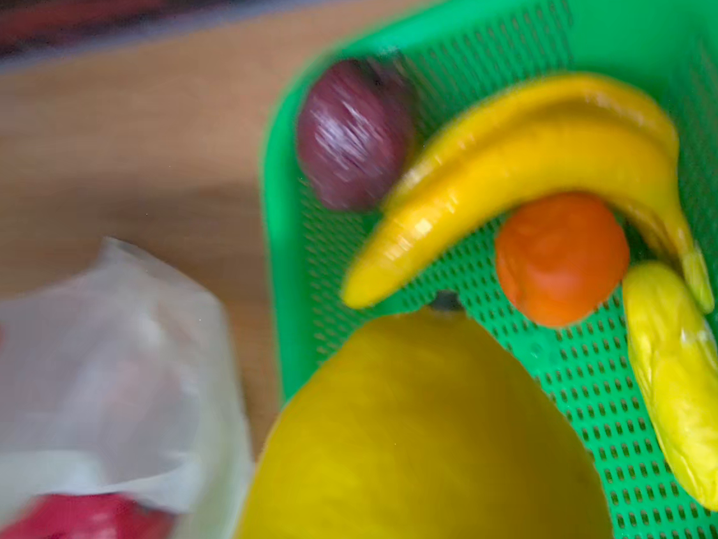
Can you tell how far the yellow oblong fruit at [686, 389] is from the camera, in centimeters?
19.3 cm

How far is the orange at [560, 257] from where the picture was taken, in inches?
8.3 in

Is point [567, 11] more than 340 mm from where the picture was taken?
No

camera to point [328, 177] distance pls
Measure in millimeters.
243 mm

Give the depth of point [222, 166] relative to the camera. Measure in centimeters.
42.6 cm

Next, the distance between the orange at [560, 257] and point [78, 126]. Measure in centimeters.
53.4 cm

